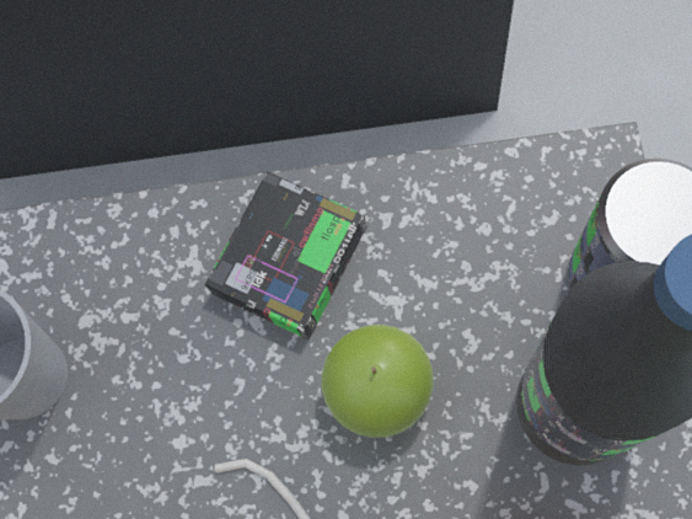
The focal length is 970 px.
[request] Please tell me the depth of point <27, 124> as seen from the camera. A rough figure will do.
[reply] 52 inches
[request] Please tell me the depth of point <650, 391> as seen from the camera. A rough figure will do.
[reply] 15 inches
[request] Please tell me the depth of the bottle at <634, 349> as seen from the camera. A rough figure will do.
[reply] 15 inches
